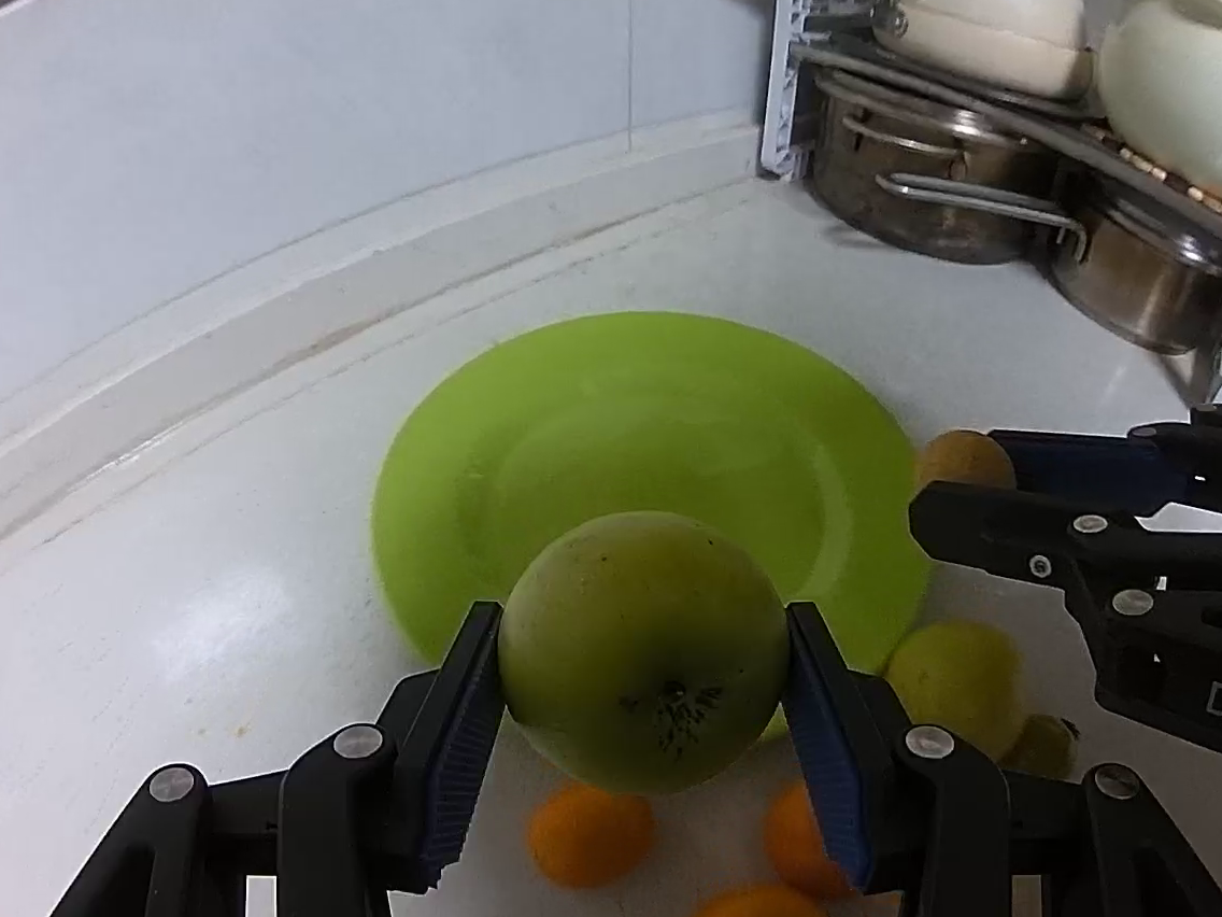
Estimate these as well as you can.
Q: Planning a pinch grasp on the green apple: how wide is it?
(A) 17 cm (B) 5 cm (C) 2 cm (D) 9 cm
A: B
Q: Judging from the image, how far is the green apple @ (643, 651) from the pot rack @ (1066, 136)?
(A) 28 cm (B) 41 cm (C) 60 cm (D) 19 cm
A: B
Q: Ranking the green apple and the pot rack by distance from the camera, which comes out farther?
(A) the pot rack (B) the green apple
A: A
